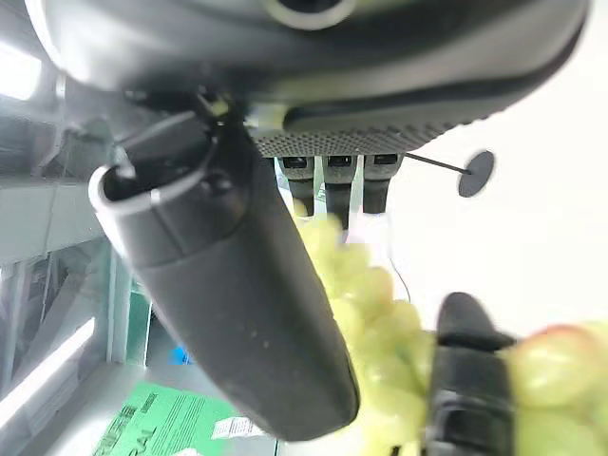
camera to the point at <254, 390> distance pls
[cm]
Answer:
7.8
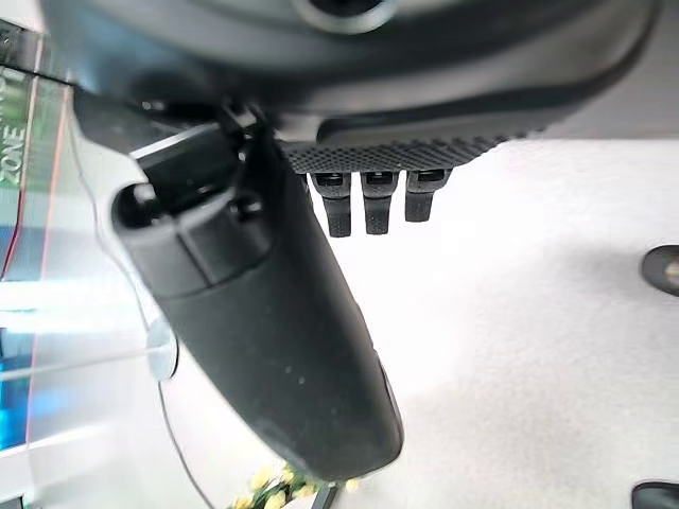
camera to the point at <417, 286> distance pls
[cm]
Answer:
61.1
